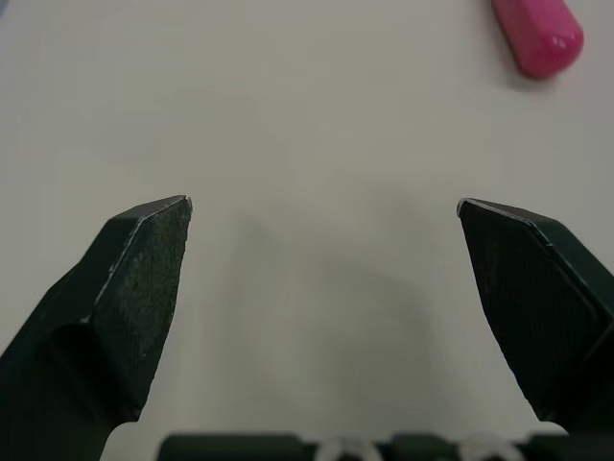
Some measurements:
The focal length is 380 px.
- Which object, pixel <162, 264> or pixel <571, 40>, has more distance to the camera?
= pixel <571, 40>
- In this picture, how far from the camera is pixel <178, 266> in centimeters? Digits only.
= 8.8
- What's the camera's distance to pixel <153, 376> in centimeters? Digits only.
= 7.1
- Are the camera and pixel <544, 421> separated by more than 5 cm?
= yes
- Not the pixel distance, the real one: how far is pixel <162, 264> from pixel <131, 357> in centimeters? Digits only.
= 2.0
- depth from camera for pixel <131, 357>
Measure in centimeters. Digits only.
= 6.4
